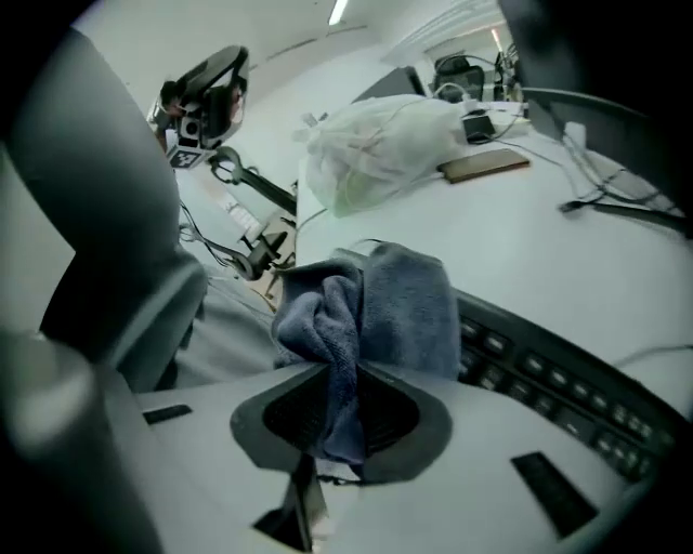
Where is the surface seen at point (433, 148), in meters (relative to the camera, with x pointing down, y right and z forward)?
(-0.216, 0.142, 0.207)

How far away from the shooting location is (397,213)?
231mm

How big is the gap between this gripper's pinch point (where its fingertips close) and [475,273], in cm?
13.9

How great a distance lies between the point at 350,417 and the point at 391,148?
325 mm

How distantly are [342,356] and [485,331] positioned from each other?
0.095 metres

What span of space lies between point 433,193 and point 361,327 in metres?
0.232

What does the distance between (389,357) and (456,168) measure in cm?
30.2

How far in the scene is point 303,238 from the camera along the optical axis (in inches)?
13.62

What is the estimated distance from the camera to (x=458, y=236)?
15.6 centimetres

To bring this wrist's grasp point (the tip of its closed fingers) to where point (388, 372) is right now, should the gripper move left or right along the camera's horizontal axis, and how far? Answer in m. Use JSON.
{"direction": "right", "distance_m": 0.030}

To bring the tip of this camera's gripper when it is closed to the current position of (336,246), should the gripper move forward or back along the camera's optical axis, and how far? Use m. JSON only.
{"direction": "forward", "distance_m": 0.155}

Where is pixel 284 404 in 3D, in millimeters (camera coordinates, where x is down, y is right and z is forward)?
(55, -28, 59)

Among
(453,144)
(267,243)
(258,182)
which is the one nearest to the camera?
(453,144)

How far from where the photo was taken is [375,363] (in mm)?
98

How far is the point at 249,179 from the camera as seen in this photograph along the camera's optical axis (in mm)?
500

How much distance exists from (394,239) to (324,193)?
0.178 metres

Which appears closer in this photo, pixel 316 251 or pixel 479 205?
pixel 479 205

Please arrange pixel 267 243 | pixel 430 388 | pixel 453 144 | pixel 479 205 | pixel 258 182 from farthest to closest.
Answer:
pixel 267 243, pixel 258 182, pixel 453 144, pixel 479 205, pixel 430 388

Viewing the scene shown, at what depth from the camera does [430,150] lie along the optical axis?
0.209 m

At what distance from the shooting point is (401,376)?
77mm

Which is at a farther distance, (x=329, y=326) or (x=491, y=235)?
(x=491, y=235)

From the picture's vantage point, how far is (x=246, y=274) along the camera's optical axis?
4.508ft

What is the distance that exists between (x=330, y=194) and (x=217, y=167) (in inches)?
26.53

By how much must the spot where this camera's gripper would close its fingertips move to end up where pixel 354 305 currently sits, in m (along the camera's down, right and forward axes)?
(-0.035, 0.012, 0.006)

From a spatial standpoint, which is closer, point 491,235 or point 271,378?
point 271,378

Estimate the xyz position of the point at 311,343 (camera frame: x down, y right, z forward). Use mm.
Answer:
(40, -23, 98)

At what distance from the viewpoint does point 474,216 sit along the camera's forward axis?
15.7 centimetres
